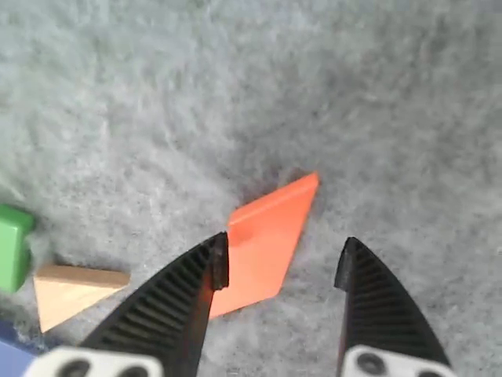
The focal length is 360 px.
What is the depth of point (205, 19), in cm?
11.1
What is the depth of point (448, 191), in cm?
13.6
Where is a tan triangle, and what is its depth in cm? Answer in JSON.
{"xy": [70, 289], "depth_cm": 14.8}
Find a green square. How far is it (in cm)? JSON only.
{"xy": [13, 247], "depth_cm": 13.6}
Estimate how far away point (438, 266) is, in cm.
15.0
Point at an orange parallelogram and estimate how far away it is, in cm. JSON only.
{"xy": [267, 239], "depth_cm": 14.0}
